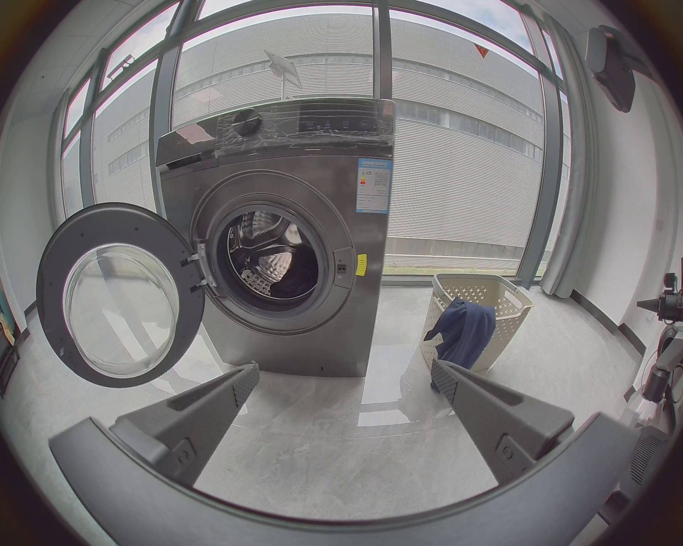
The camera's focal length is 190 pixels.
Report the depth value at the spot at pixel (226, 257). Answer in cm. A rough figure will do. 50
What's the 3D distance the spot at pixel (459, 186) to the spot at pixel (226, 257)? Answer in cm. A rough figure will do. 139
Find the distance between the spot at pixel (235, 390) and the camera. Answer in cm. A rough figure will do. 7
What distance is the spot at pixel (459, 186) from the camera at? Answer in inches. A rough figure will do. 42
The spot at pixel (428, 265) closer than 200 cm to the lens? Yes
